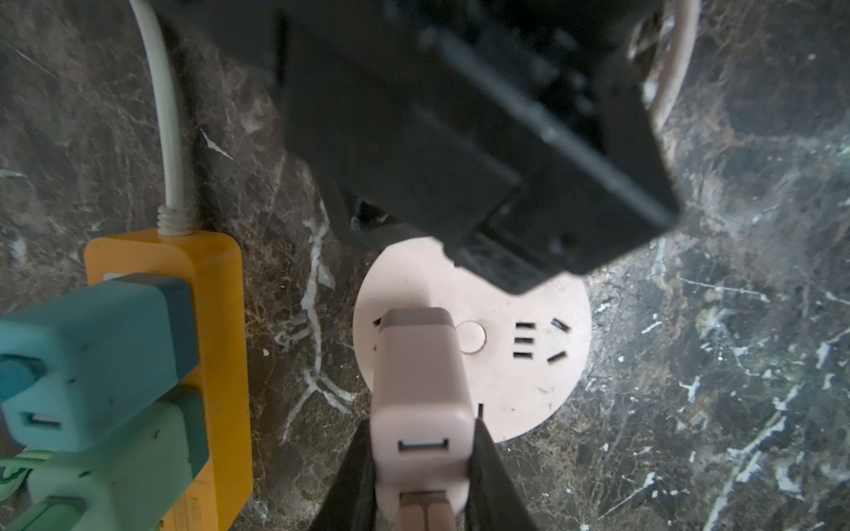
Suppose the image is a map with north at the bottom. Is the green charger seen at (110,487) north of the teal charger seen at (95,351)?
yes
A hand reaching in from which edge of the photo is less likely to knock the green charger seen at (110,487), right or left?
right
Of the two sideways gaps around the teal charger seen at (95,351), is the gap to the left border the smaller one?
yes
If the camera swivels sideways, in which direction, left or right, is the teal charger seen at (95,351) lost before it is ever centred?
right
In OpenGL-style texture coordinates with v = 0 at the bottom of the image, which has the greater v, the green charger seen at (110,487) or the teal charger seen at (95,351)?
the teal charger
